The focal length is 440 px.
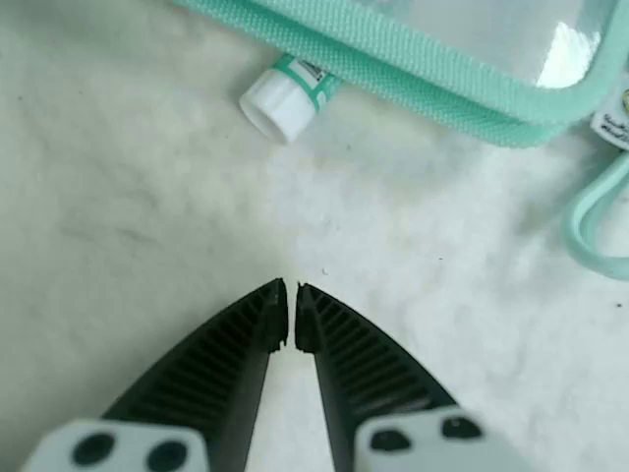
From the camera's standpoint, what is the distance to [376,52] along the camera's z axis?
0.355 feet

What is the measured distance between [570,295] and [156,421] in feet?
0.46

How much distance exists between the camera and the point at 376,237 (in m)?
0.15

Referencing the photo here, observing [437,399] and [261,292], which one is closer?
[437,399]

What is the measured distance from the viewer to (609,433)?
0.505 feet

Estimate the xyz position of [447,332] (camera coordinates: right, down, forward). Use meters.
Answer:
(0.041, 0.033, 0.150)

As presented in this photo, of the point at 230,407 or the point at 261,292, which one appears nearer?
the point at 230,407

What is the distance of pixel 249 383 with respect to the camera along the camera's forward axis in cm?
10.1

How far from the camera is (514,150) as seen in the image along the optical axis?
158mm

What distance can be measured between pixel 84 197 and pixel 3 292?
0.122 feet

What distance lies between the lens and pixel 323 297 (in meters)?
0.13

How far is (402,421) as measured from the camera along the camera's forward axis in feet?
0.26

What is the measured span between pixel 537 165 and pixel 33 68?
0.563ft

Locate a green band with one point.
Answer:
(577, 228)

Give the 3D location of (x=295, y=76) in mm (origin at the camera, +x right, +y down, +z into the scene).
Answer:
(-9, -46, 129)

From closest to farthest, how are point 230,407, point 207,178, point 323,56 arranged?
1. point 230,407
2. point 323,56
3. point 207,178

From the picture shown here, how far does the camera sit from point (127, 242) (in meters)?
0.14
